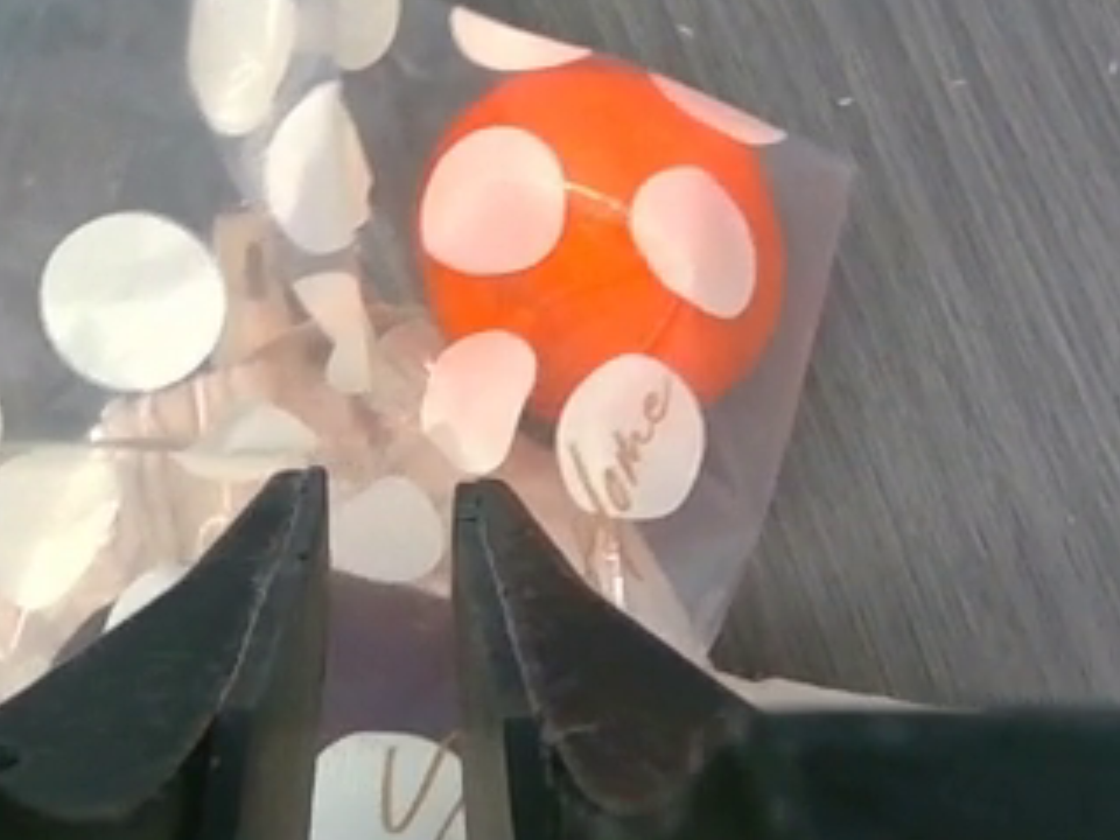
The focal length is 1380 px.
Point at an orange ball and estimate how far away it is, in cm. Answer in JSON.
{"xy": [600, 222], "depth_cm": 24.6}
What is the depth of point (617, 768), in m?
0.071
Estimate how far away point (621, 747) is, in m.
0.077
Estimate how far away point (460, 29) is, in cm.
26.8
